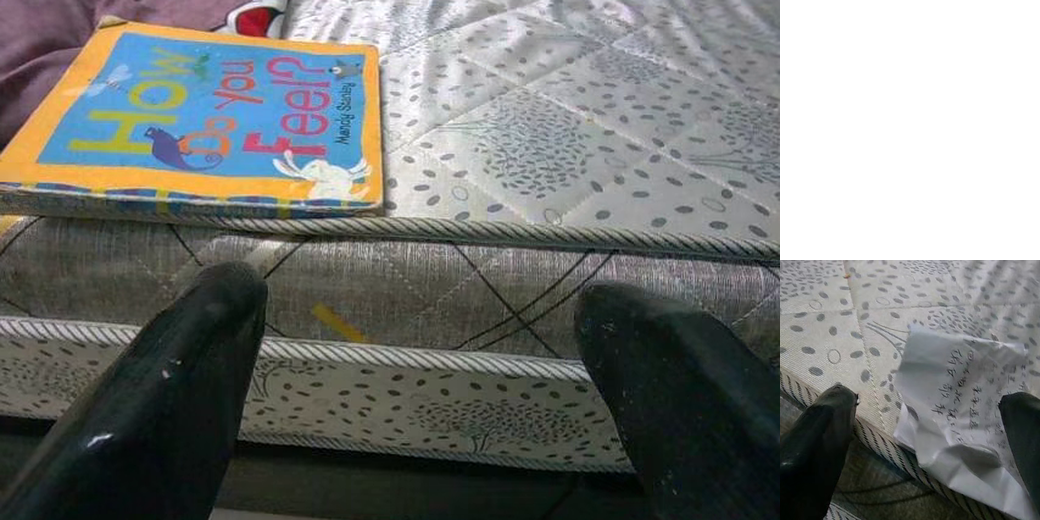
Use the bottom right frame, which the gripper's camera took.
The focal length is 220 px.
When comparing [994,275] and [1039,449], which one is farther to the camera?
[994,275]

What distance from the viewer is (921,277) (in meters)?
0.199

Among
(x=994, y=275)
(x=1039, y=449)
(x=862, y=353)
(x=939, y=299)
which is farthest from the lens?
(x=994, y=275)

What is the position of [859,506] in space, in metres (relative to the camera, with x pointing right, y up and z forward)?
(-0.026, -0.060, 0.115)

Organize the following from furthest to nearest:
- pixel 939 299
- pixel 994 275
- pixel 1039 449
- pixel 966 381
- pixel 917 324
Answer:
pixel 994 275 > pixel 939 299 > pixel 917 324 > pixel 966 381 > pixel 1039 449

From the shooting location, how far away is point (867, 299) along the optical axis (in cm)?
16.9

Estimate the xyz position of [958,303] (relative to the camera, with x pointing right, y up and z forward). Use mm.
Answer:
(41, 73, 185)

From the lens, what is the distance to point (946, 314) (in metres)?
0.173

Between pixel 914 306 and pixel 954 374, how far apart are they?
0.316ft

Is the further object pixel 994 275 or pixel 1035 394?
pixel 994 275

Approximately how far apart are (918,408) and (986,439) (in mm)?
39

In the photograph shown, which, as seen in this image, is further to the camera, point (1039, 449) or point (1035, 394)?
point (1035, 394)

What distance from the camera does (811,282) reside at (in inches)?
6.72

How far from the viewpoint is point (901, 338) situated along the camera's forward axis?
14.9 cm

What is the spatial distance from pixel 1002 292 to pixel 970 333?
77mm

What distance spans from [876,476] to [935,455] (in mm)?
39

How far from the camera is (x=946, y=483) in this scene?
0.082 m

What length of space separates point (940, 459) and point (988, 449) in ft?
0.071

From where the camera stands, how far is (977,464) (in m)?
0.081

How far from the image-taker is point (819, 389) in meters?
0.118

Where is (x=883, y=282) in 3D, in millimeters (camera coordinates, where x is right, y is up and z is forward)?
(-22, 90, 185)

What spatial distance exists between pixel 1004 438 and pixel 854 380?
3.36 inches

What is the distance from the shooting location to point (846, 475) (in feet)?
0.358
